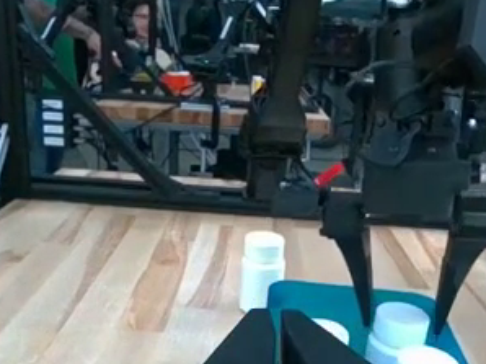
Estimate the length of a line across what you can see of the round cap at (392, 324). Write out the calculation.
True size ~ 3.2 cm
Edge pixels: (372, 324), (429, 324)
Size in pixels = 429 - 372 = 57 px
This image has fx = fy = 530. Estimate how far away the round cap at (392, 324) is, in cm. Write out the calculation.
Depth = focal length * true size / size in pixels = 530 * 3.2 / 57 = 29.8 cm
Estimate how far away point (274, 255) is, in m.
0.478
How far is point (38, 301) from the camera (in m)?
0.492
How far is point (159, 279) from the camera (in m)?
0.551
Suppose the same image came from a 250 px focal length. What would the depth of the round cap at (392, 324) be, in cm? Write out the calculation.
Depth = focal length * true size / size in pixels = 250 * 3.2 / 57 = 14.0 cm
